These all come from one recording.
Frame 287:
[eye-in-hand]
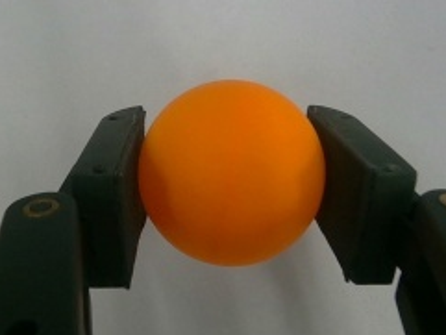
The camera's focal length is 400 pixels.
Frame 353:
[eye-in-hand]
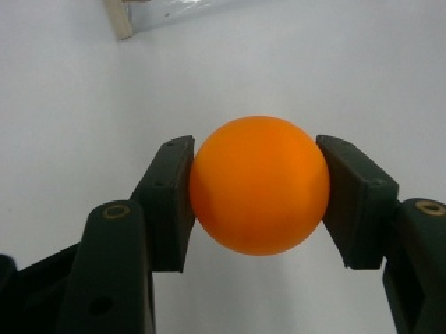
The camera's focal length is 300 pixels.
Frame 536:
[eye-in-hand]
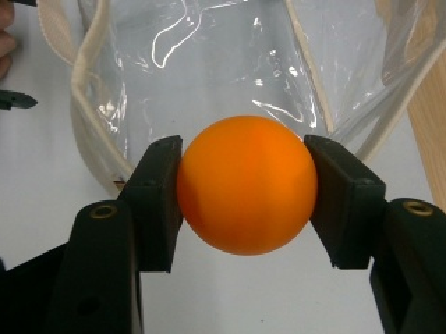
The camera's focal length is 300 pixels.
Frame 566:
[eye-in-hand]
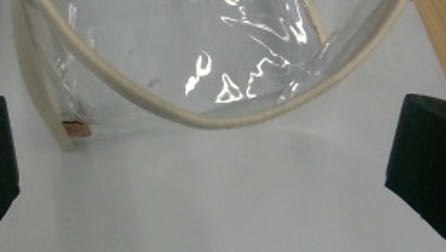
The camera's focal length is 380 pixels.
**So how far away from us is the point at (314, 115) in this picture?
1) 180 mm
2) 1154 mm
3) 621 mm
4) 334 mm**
4) 334 mm

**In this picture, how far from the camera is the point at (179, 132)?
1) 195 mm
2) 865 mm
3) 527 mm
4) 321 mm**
4) 321 mm

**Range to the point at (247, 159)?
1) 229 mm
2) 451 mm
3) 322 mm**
3) 322 mm

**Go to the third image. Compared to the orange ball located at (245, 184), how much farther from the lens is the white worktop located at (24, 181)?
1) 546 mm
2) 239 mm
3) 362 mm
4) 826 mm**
2) 239 mm

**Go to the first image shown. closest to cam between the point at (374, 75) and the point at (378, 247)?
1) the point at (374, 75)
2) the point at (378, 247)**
2) the point at (378, 247)

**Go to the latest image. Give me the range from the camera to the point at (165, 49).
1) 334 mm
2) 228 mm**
1) 334 mm

